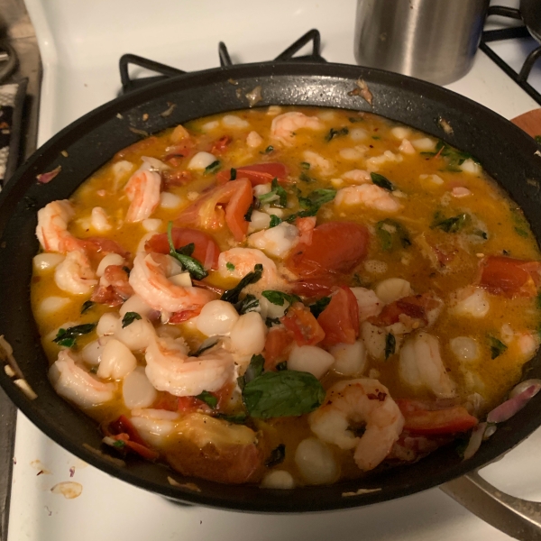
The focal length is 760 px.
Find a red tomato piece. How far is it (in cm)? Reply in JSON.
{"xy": [330, 251], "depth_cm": 43.9}
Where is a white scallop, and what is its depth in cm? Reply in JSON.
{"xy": [310, 360], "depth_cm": 38.9}
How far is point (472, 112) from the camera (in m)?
0.48
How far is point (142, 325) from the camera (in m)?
0.40
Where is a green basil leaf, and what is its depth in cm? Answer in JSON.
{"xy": [282, 394], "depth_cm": 37.2}
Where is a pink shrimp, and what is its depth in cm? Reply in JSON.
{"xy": [142, 195], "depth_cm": 46.7}
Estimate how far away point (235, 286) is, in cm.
43.5
